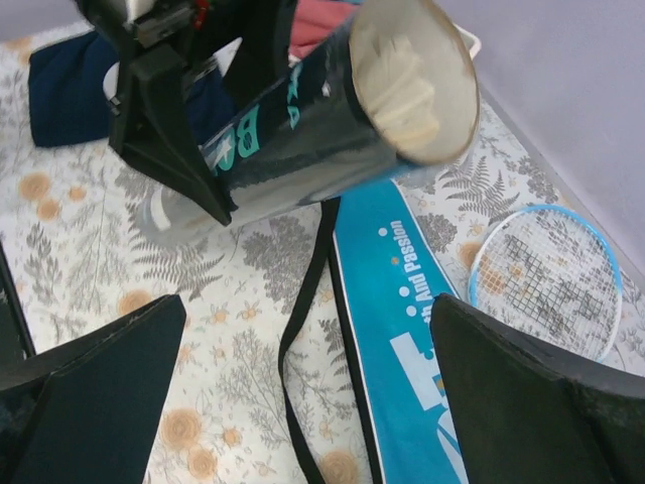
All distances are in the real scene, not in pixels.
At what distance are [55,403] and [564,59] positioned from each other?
2.201ft

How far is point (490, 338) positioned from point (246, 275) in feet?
1.472

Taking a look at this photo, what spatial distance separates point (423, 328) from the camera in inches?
19.90

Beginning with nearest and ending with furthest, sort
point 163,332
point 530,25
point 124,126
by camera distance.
1. point 163,332
2. point 124,126
3. point 530,25

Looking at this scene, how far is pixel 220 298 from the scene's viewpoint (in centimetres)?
51.5

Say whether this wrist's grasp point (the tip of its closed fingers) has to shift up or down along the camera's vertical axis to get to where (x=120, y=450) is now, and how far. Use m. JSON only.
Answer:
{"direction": "down", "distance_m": 0.029}

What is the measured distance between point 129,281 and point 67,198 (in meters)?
0.144

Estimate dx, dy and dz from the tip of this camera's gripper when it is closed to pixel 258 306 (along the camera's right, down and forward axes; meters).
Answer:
(-0.071, 0.056, 0.369)

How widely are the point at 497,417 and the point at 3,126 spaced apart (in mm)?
694

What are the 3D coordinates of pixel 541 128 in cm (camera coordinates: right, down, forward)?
(32.2, -16.6, 65.0)

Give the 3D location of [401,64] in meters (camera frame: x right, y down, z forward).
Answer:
(0.028, -0.064, 0.157)

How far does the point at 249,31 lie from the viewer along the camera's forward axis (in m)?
0.251

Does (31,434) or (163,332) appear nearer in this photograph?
(31,434)

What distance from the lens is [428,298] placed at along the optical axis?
0.517m

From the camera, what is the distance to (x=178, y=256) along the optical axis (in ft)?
1.735

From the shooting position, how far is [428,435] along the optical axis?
45.9 centimetres

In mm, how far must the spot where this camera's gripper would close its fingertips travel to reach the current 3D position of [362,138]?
63

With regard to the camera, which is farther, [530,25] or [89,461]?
[530,25]

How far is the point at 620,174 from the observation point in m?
0.576

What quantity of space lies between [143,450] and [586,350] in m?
0.577

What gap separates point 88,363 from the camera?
8.5cm

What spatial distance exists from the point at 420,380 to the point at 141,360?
0.420 metres

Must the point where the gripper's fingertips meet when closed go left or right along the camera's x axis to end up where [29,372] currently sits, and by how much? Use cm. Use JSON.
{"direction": "left", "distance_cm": 4.9}

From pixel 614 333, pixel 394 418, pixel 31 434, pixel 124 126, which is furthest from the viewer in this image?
pixel 614 333

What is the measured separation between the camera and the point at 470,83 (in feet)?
0.584

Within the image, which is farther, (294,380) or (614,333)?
(614,333)

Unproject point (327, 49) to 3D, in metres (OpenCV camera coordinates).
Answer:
(0.001, -0.070, 0.159)
